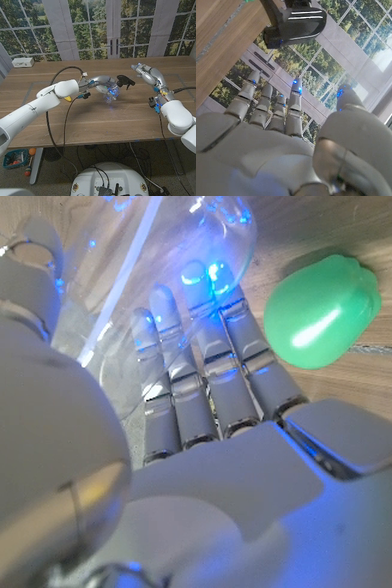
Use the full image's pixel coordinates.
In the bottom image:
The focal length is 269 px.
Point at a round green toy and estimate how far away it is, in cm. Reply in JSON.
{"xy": [323, 309], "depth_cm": 17.7}
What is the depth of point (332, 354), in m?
0.195
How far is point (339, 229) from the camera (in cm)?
16.8
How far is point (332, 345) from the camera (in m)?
0.189
